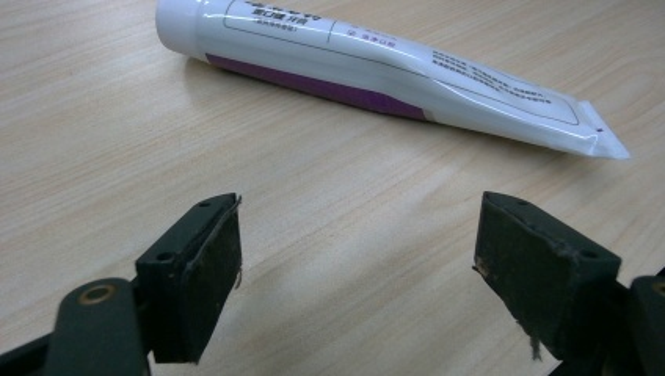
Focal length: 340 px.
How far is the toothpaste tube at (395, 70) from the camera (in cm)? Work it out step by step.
Actual size ≈ 3.2 cm
Edges: (383, 113), (404, 39)
Size in pixels = √((404 − 383)² + (113 − 39)²) = 77 px
Distance from the camera = focal length × actual size ÷ size in pixels = 340 × 3.2 ÷ 77 = 14.1 cm
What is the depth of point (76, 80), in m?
0.159
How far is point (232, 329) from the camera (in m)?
0.112
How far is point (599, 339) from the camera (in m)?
0.066
